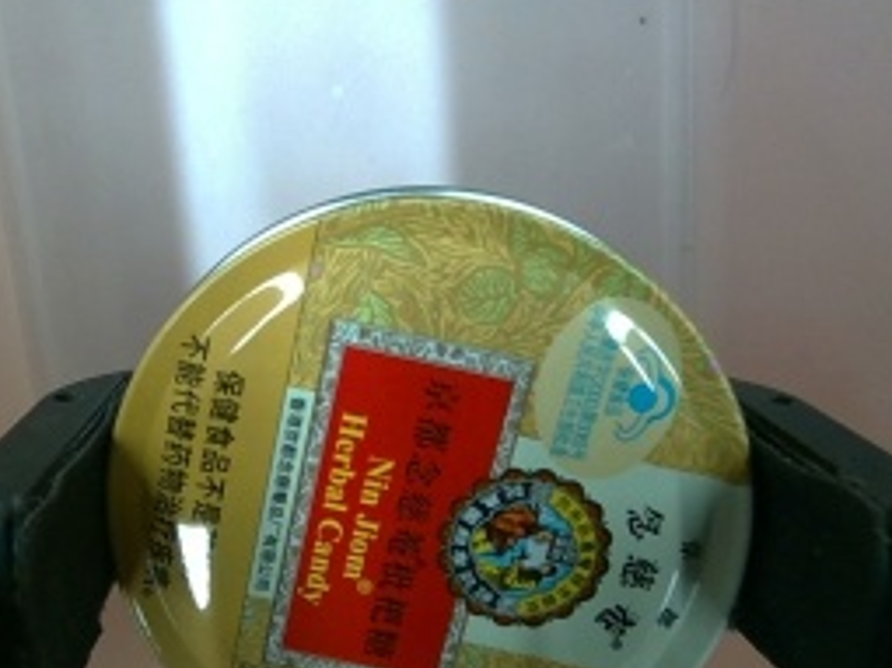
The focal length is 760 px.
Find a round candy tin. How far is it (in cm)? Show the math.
Position in the image: (432, 491)
Edge pixels: (113, 487), (746, 487)
Apparent size = 746 − 113 = 633 px
Real size ≈ 6.1 cm
Distance = focal length × real size / apparent size = 760 × 6.1 / 633 = 7.3 cm
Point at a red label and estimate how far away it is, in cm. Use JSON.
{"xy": [418, 417], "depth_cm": 6.9}
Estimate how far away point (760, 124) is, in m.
0.155
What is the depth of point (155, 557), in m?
0.074
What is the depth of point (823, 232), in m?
0.160
